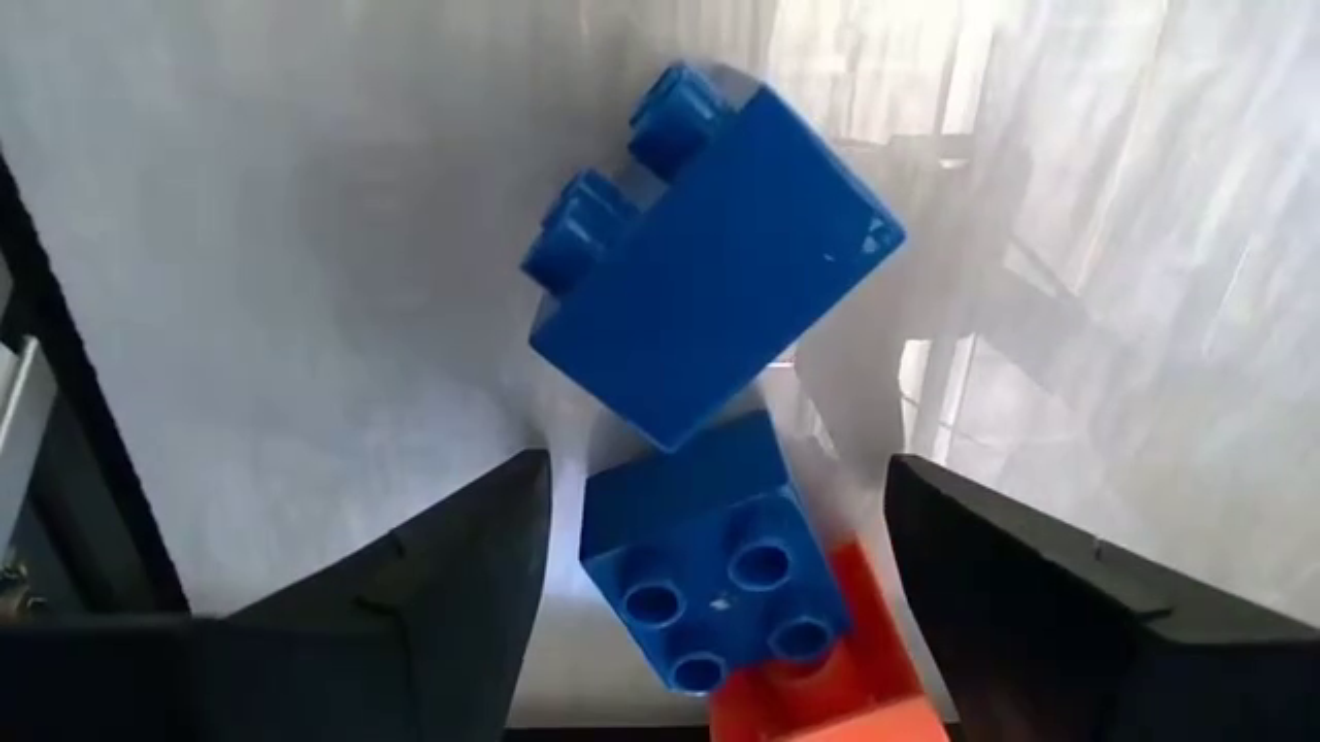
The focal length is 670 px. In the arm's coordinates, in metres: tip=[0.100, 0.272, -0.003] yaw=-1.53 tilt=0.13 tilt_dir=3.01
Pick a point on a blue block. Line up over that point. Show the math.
Blue block: at (704, 559)
Spot straight below the gripper: (723, 482)
Gap right in the picture ~ -0.004 m
Gap up in the picture ~ 0.006 m, after correcting for the viewing angle (in raw pixels, the point is below the landing spot)
Picture right, in the arm's axes = (cos(yaw), sin(yaw)) = (cos(-1.53), sin(-1.53)) = (0.041, -0.999)
Picture up, in the arm's axes = (-sin(yaw), cos(yaw)) = (0.999, 0.041)
Move = gap right * picture right + gap up * picture up = -0.004 * (0.041, -0.999) + 0.006 * (0.999, 0.041) = (0.006, 0.004) m
New position = tip + move = (0.100, 0.272) + (0.006, 0.004) = (0.106, 0.276) m
Length of the move = sqrt(0.006**2 + 0.004**2) = 0.007 m
Lined up before the move (within 0.02 m)? 0.007 < 0.02, so yes
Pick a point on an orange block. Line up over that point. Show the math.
Orange block: at (850, 699)
Spot straight below the gripper: (723, 482)
Gap right in the picture ~ 0.017 m
Gap up in the picture ~ -0.016 m
Picture right, in the arm's axes = (cos(yaw), sin(yaw)) = (cos(-1.53), sin(-1.53)) = (0.041, -0.999)
Picture up, in the arm's axes = (-sin(yaw), cos(yaw)) = (0.999, 0.041)
Move = gap right * picture right + gap up * picture up = 0.017 * (0.041, -0.999) + (-0.016) * (0.999, 0.041) = (-0.015, -0.018) m
New position = tip + move = (0.100, 0.272) + (-0.015, -0.018) = (0.085, 0.254) m
Length of the move = sqrt((-0.015)**2 + (-0.018)**2) = 0.023 m
Lined up before the move (within 0.02 m)? 0.023 >= 0.02, so no
